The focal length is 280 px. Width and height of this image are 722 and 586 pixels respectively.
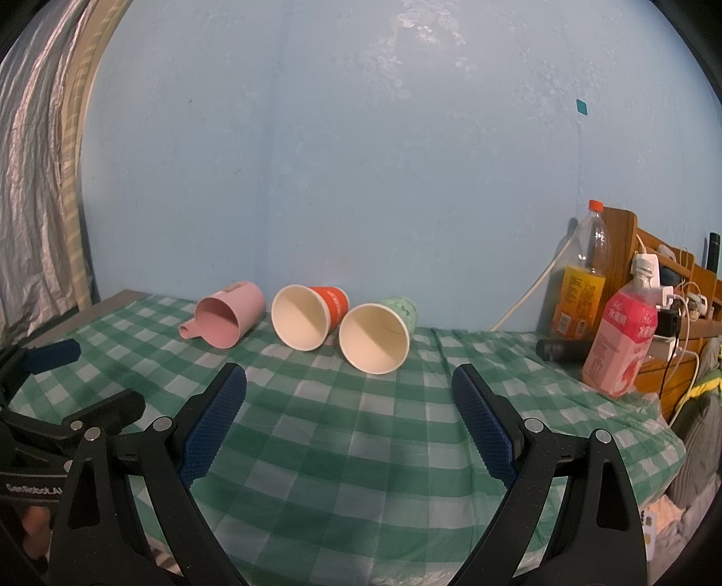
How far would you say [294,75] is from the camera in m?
0.345

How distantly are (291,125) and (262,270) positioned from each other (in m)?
0.246

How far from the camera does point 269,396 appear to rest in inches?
10.55

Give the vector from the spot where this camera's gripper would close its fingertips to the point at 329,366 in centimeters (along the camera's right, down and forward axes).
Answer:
(-2.6, 5.4, 20.4)

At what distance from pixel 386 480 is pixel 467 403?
0.140 meters

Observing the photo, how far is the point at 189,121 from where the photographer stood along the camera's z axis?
1.229 ft

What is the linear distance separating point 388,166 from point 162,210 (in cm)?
42.1

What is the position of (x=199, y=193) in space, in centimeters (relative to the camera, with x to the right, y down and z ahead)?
(-26.5, -17.6, 41.8)

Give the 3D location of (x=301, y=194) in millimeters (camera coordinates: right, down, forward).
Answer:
(-75, -154, 411)

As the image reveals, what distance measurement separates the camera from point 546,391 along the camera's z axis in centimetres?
28.2

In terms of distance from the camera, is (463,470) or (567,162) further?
(567,162)

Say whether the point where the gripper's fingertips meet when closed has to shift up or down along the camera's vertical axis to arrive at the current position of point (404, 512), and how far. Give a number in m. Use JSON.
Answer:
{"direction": "down", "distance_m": 0.123}

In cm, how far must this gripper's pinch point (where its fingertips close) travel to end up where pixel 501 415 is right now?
7.3

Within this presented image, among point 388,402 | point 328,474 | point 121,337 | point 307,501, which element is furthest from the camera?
point 121,337

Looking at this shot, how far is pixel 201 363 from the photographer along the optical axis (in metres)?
0.302

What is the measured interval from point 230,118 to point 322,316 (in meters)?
0.369

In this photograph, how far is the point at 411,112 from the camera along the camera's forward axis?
1.170ft

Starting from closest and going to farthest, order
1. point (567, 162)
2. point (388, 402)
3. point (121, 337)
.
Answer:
1. point (388, 402)
2. point (121, 337)
3. point (567, 162)

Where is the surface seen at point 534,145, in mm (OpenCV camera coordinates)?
(317, -253, 349)

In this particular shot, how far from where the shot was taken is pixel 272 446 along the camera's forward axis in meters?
0.206

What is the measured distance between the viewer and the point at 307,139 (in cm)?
38.2

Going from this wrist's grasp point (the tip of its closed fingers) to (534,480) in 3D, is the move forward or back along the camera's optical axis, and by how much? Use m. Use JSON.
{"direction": "back", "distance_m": 0.084}

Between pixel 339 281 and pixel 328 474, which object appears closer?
pixel 328 474

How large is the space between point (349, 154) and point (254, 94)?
202 millimetres

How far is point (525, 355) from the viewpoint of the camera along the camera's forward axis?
0.366 m

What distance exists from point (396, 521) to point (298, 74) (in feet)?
1.856

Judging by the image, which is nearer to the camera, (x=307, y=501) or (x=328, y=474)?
(x=307, y=501)
